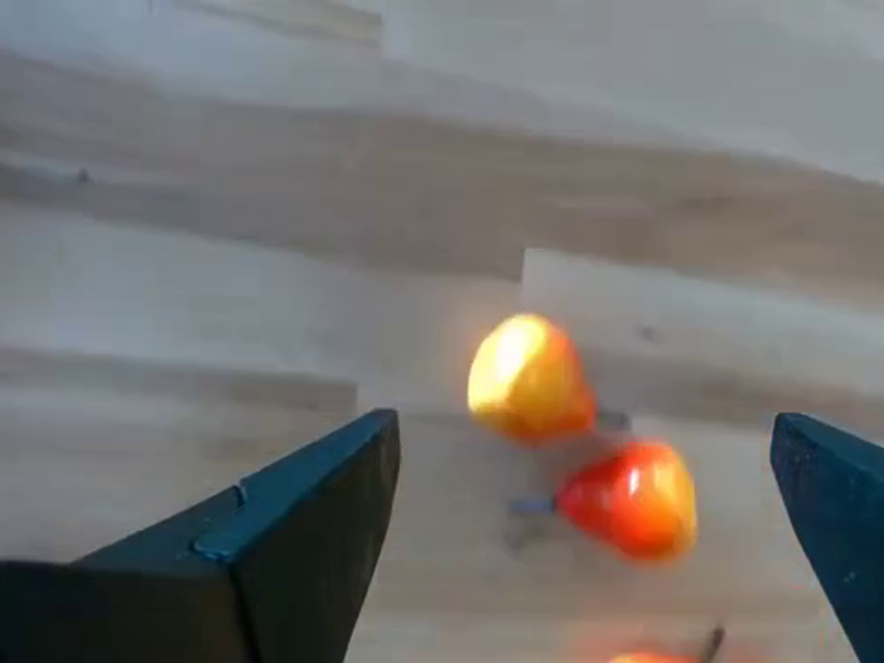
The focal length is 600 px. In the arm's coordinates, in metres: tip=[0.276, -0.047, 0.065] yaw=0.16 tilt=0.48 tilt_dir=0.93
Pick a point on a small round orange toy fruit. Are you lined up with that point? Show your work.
Small round orange toy fruit: at (628, 498)
Going straight down, the gripper lands at: (525, 416)
Error right in the image ≈ 0.028 m
Error up in the image ≈ -0.023 m
Image right, in the arm's axes = (cos(yaw), sin(yaw)) = (cos(0.16), sin(0.16)) = (0.987, 0.159)
Image up, in the arm's axes = (-sin(yaw), cos(yaw)) = (-0.159, 0.987)
Move = error right * image right + error up * image up = 0.028 * (0.987, 0.159) + (-0.023) * (-0.159, 0.987) = (0.031, -0.018) m
Target = tip + move = (0.276, -0.047) + (0.031, -0.018) = (0.307, -0.065) m
Distance to move = sqrt(0.031^2 + (-0.018)^2) = 0.036 m
Lined up (within 0.02 m)? 0.036 >= 0.02, so no
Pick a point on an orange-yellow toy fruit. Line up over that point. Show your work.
Orange-yellow toy fruit: at (531, 396)
Going straight down, the gripper lands at: (525, 416)
Error right in the image ≈ 0.001 m
Error up in the image ≈ 0.004 m
Image right, in the arm's axes = (cos(yaw), sin(yaw)) = (cos(0.16), sin(0.16)) = (0.987, 0.159)
Image up, in the arm's axes = (-sin(yaw), cos(yaw)) = (-0.159, 0.987)
Move = error right * image right + error up * image up = 0.001 * (0.987, 0.159) + 0.004 * (-0.159, 0.987) = (0.000, 0.004) m
Target = tip + move = (0.276, -0.047) + (0.000, 0.004) = (0.276, -0.043) m
Distance to move = sqrt(0.000^2 + 0.004^2) = 0.004 m
Lined up before moving (within 0.02 m)? 0.004 < 0.02, so yes
